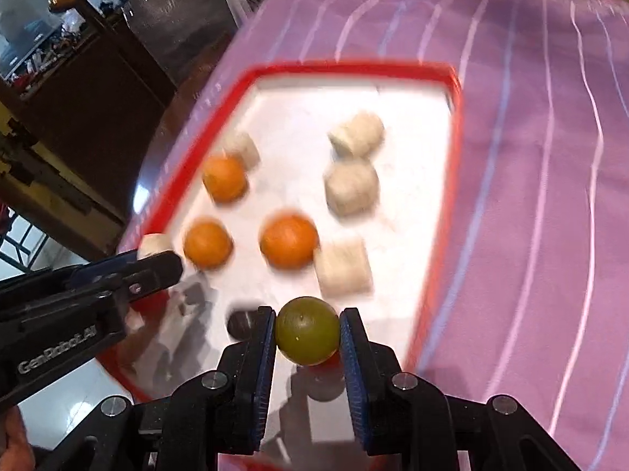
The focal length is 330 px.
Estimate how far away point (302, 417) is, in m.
0.163
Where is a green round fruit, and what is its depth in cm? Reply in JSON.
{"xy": [307, 322], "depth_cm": 10.9}
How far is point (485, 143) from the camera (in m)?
0.212
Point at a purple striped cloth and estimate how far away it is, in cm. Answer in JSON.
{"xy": [587, 287], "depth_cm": 14.3}
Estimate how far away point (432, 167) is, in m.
0.217
